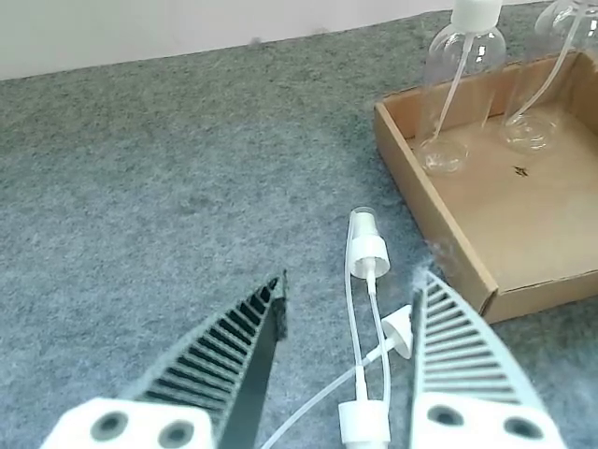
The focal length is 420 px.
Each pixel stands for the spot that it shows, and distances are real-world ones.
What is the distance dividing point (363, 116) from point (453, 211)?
0.371ft

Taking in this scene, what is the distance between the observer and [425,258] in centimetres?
25.4

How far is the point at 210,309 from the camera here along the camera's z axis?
0.825ft

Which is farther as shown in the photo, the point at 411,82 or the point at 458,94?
the point at 411,82

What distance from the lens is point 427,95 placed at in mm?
254

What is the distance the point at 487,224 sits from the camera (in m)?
0.262

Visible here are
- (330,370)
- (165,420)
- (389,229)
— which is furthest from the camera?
(389,229)

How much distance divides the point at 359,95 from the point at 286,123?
0.066m

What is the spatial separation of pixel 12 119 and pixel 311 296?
33.9 centimetres

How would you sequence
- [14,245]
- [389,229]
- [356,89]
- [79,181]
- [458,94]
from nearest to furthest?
[458,94] < [389,229] < [14,245] < [79,181] < [356,89]

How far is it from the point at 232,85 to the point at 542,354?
0.314 meters

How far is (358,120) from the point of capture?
33.5 cm

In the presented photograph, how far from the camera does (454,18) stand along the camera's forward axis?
0.216m

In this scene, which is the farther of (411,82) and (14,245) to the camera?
(411,82)

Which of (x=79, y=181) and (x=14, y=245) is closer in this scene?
(x=14, y=245)

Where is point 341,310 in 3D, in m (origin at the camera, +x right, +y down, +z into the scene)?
(0.025, 0.049, 0.241)

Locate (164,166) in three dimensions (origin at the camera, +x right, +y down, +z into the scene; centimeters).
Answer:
(-10.4, -4.5, 33.0)

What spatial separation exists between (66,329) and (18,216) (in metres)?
0.116

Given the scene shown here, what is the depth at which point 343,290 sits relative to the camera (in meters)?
0.249

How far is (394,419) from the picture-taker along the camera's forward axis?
0.205 metres

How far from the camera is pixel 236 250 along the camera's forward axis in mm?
275

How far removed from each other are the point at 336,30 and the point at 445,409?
16.00 inches

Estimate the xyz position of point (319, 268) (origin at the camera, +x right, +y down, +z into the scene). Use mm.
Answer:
(13, 27, 259)
